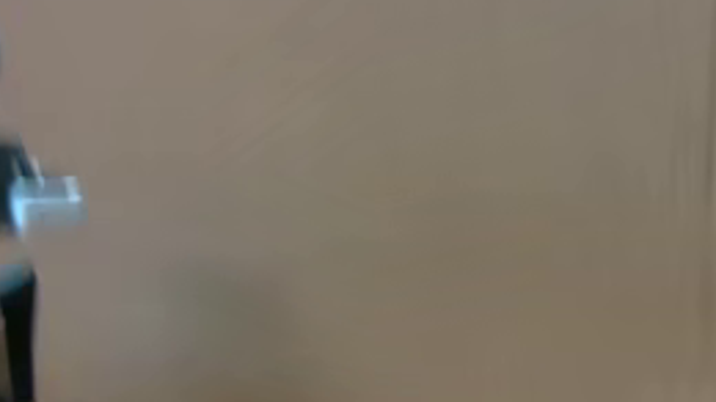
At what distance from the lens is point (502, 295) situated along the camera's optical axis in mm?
625

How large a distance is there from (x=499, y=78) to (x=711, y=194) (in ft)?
0.508

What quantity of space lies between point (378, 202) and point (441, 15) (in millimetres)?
142

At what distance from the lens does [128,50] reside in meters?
0.742

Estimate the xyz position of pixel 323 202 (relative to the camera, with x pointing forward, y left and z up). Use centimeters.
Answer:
(68.3, 2.2, -0.2)

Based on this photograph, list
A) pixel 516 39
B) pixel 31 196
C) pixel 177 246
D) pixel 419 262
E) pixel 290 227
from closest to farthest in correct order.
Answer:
pixel 31 196, pixel 516 39, pixel 419 262, pixel 290 227, pixel 177 246

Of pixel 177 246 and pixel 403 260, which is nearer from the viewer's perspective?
pixel 403 260

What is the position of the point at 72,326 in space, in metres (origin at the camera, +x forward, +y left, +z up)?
(0.869, 0.252, -0.117)

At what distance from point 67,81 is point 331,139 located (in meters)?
0.244

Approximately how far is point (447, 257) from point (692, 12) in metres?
0.238

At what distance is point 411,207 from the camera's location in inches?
25.38

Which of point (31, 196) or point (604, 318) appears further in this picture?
point (604, 318)

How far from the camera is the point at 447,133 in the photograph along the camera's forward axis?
61.4cm

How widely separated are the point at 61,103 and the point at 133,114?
0.242ft

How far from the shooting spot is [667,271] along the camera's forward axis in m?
0.558

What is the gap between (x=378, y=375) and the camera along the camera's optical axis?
2.301 feet

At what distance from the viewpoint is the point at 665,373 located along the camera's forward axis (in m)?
0.576

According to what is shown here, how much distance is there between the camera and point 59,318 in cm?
87.4

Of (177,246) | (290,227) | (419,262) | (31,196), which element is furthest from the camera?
(177,246)

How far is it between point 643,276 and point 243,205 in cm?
31.6

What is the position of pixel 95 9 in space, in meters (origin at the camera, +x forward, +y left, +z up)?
(0.749, 0.191, 0.141)

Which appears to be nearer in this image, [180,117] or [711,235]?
[711,235]

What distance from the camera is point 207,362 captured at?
31.20 inches
